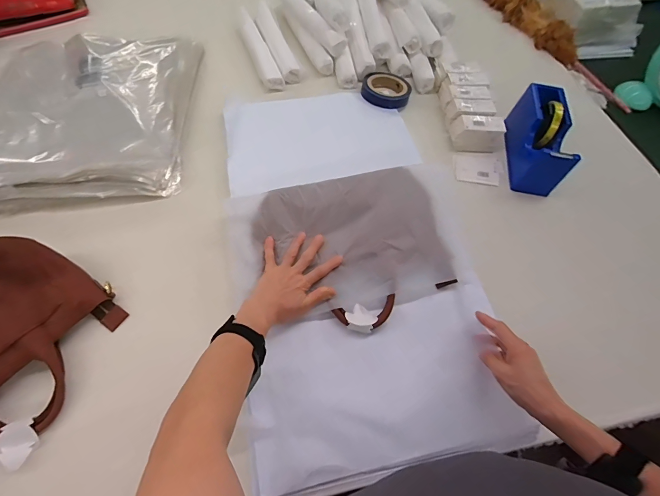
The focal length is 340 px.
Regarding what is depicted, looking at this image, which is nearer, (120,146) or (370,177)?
(370,177)

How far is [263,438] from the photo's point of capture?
450 millimetres

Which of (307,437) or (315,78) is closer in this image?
(307,437)

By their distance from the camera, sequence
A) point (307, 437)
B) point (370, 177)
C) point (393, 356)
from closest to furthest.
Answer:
point (307, 437) → point (393, 356) → point (370, 177)

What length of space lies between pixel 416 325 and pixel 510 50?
101.6 centimetres

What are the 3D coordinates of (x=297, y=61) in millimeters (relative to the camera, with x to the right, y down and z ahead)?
(-81, -452, 824)

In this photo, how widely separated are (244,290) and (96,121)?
1.770ft

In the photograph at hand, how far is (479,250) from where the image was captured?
753 mm

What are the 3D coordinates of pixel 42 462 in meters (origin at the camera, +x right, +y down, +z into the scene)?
(-0.373, 0.278, 0.443)

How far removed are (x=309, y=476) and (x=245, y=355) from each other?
0.193 m

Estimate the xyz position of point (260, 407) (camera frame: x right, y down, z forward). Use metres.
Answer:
(-0.093, 0.215, 0.466)

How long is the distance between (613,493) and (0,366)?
702mm

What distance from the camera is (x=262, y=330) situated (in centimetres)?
42.5

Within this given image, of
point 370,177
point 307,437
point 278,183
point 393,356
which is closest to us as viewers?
point 307,437

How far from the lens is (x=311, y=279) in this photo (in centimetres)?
52.7

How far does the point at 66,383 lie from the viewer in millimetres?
489

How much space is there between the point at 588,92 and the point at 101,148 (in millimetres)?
1176

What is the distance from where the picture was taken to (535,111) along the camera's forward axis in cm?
69.7

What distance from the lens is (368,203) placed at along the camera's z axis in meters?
0.575

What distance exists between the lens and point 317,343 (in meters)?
0.516

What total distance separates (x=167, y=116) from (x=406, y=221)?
0.533m

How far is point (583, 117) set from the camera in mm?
927
